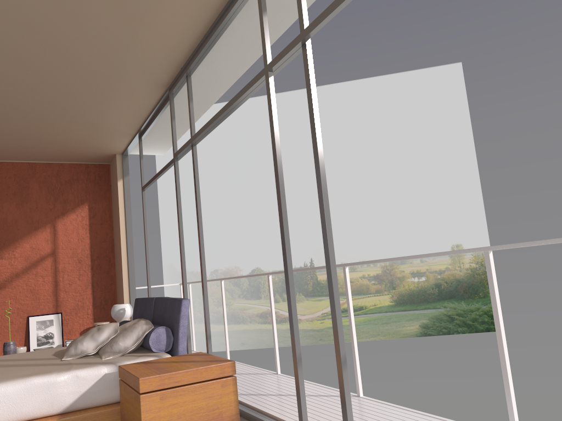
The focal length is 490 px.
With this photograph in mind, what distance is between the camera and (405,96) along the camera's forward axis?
2371 cm

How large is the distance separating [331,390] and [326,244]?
5.96 ft

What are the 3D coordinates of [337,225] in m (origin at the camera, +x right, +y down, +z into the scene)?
(2.73, 0.73, 23.66)

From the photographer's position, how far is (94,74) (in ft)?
15.6

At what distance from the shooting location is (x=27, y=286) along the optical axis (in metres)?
7.18

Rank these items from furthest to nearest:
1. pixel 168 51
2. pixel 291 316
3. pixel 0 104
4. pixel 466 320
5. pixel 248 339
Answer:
pixel 248 339, pixel 466 320, pixel 0 104, pixel 168 51, pixel 291 316

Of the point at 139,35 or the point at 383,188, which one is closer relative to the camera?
the point at 139,35

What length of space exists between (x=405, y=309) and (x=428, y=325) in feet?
4.07

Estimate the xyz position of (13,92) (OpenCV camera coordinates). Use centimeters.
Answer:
(-273, -121, 497)

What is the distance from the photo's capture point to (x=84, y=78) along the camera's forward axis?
4.81 metres

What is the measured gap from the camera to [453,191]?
74.7ft

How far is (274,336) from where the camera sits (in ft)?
16.0

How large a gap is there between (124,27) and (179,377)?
9.24 ft

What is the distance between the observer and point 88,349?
3.77m

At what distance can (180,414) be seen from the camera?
2.69 meters

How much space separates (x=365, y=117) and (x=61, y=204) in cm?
1863

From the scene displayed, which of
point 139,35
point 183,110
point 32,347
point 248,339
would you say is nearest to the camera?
point 139,35

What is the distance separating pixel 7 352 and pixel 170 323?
414cm

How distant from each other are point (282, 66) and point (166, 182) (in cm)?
2339

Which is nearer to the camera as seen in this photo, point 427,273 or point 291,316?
point 291,316

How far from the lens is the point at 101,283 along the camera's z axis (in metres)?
7.66

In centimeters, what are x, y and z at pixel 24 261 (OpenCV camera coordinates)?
(-380, 76, 722)

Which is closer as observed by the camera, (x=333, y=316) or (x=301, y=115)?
(x=333, y=316)
